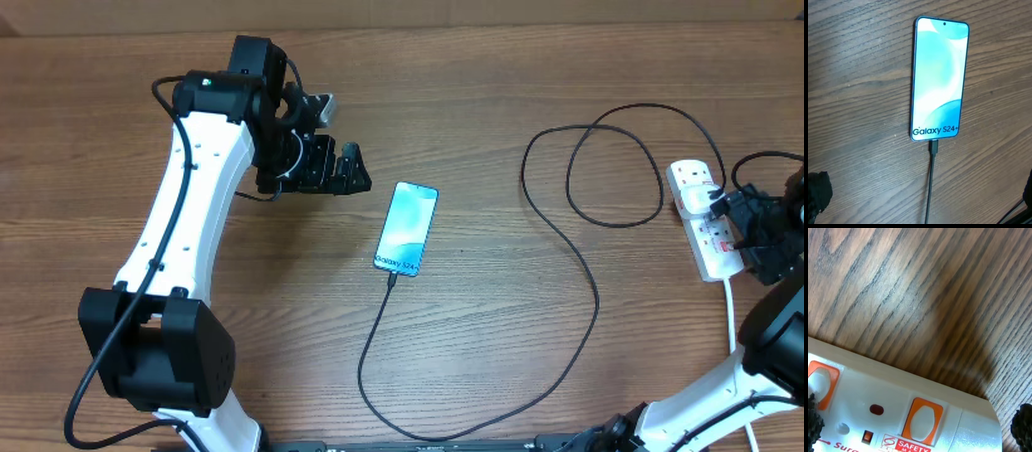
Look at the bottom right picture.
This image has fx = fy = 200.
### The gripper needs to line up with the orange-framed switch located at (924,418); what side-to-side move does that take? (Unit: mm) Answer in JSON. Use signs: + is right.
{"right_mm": 2}

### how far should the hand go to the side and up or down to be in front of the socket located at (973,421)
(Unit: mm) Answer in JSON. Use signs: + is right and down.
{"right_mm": 26, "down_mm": 6}

